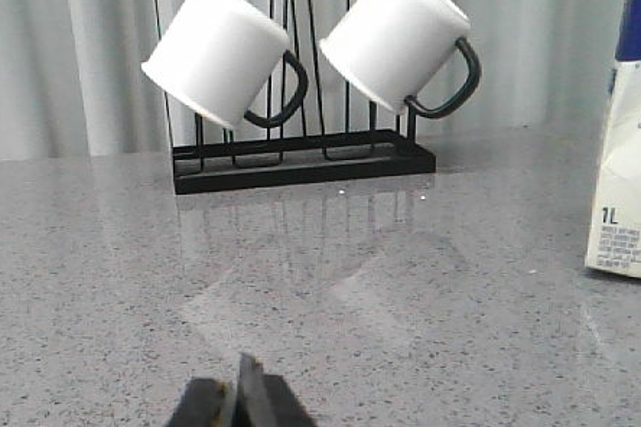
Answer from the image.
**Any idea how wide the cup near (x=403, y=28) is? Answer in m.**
0.115

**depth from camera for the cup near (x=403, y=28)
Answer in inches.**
20.9

